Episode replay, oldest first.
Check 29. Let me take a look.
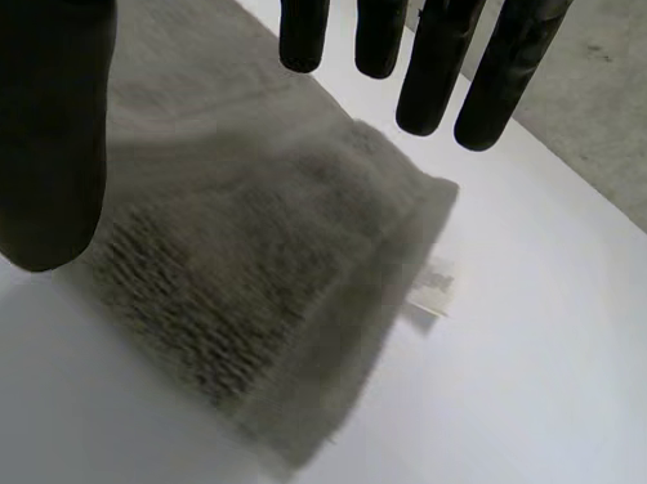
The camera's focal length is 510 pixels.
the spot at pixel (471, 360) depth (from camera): 0.277 metres
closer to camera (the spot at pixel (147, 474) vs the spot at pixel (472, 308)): the spot at pixel (147, 474)
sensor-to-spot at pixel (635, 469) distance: 0.307 metres
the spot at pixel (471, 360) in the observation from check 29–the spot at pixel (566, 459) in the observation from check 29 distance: 0.071 metres
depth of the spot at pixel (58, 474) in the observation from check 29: 0.146 metres
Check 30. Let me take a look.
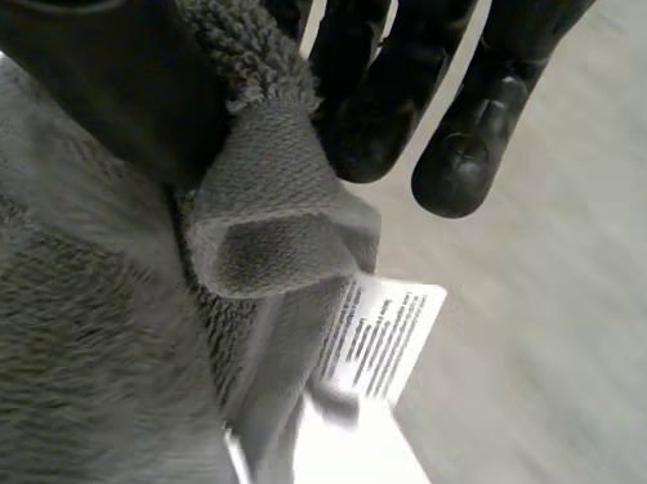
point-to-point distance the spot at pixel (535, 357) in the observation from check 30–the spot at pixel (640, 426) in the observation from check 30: 0.107 metres
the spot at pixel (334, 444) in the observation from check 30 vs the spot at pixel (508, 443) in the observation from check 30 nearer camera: the spot at pixel (334, 444) in the observation from check 30
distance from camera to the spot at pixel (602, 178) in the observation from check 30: 0.522 metres
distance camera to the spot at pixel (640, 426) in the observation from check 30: 0.504 metres
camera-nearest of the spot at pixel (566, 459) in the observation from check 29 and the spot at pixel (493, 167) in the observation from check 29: the spot at pixel (566, 459) in the observation from check 29
